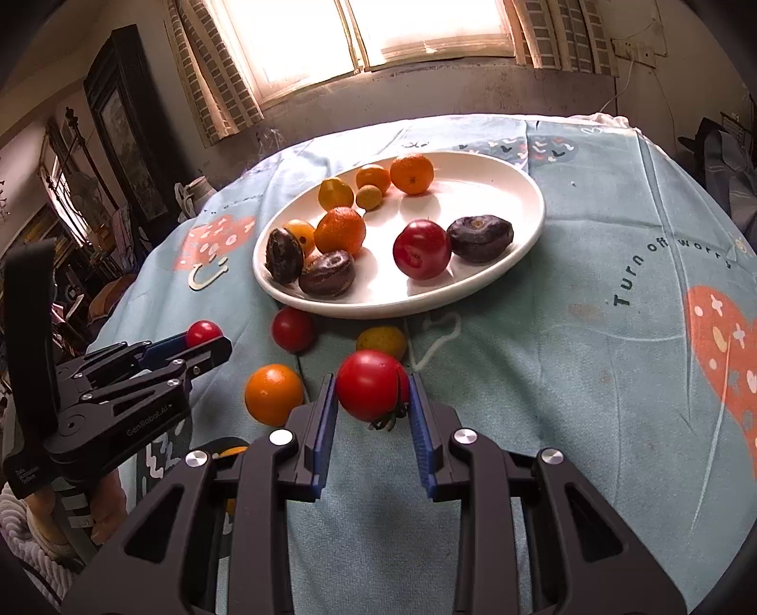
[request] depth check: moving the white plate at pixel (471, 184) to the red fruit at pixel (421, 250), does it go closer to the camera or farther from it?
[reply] closer
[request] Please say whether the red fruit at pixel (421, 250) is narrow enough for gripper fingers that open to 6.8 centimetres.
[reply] yep
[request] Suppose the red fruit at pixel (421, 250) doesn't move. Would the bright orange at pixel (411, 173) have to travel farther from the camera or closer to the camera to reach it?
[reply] closer
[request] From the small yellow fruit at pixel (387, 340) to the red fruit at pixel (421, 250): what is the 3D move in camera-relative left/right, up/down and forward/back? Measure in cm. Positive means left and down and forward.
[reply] -2.2, -5.3, 1.5
